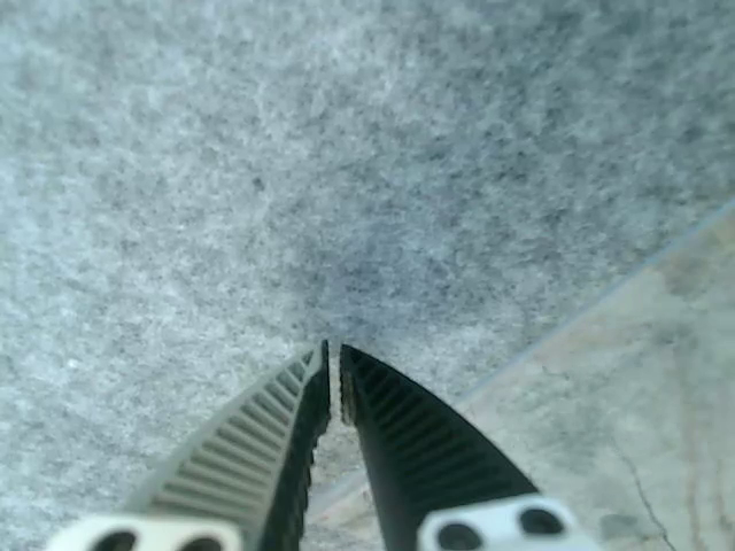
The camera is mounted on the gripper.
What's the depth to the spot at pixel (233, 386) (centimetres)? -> The spot at pixel (233, 386) sits about 13.0 centimetres away.
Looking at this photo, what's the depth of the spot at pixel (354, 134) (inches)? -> It's roughly 3.7 inches from the lens.
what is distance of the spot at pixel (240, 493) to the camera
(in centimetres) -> Its depth is about 7.9 centimetres.
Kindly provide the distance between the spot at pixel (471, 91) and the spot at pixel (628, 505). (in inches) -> They're about 6.3 inches apart.
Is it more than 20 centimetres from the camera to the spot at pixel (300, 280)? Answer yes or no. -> No.
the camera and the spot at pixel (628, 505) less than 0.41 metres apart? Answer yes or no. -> Yes.
